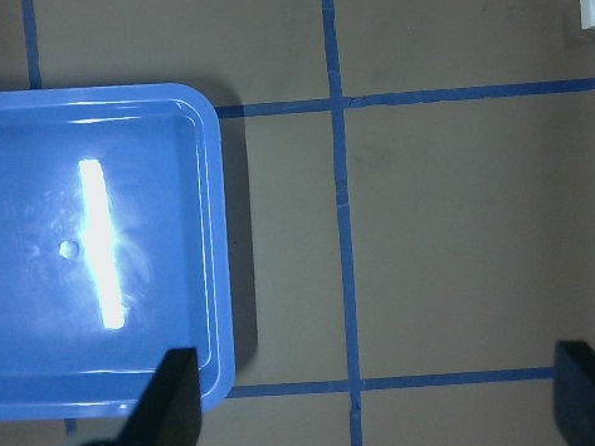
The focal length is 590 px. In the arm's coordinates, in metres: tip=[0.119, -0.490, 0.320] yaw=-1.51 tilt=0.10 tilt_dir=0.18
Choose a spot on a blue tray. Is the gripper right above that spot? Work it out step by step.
Blue tray: pixel (77, 263)
Where the gripper would land: (350, 212)
Gap right in the picture ≈ -0.229 m
Gap up in the picture ≈ -0.038 m
Picture right, in the arm's axes = (cos(yaw), sin(yaw)) = (cos(-1.51), sin(-1.51)) = (0.061, -0.998)
Picture up, in the arm's axes = (-sin(yaw), cos(yaw)) = (0.998, 0.061)
Move = gap right × picture right + gap up × picture up = -0.229 × (0.061, -0.998) + (-0.038) × (0.998, 0.061) = (-0.052, 0.226) m
New position = tip + move = (0.119, -0.490) + (-0.052, 0.226) = (0.067, -0.264) m
Length of the move = √((-0.052)² + 0.226²) = 0.232 m
Lined up (within 0.02 m)? 0.232 ≥ 0.02, so no
